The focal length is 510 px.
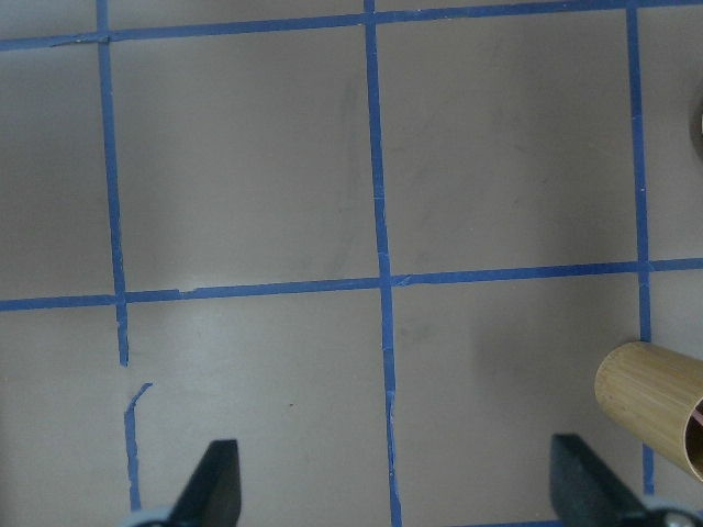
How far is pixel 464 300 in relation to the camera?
469 millimetres

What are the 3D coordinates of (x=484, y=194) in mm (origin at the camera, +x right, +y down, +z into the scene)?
(119, -62, 464)

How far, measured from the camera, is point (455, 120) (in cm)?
46.1

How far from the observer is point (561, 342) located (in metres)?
0.470

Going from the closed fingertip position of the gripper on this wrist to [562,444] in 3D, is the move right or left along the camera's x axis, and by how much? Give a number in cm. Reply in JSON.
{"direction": "right", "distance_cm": 4.5}

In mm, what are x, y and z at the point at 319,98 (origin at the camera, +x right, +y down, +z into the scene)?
(-31, -149, 461)

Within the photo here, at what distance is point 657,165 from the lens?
0.461m

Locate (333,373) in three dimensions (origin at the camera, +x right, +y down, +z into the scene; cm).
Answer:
(-1.9, 10.2, 47.3)

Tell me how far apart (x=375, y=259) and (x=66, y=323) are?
0.959ft

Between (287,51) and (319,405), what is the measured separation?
1.066 ft

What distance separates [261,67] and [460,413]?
0.365m

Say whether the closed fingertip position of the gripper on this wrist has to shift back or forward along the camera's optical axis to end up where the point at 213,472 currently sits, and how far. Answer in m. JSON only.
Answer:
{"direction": "back", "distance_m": 0.036}

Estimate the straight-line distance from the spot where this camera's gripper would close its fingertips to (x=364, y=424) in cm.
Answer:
32.8

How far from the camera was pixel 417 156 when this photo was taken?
463 millimetres

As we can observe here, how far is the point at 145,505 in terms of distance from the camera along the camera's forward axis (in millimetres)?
481

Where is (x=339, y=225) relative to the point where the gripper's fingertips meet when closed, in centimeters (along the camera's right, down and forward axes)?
(-2.4, -9.2, 30.6)

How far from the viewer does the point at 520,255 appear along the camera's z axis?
46.6cm

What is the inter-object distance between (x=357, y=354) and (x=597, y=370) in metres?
0.221

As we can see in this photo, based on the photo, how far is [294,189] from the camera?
0.465 metres

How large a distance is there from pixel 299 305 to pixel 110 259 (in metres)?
0.179

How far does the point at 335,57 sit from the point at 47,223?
0.997 ft

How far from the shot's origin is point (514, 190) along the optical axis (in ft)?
1.521
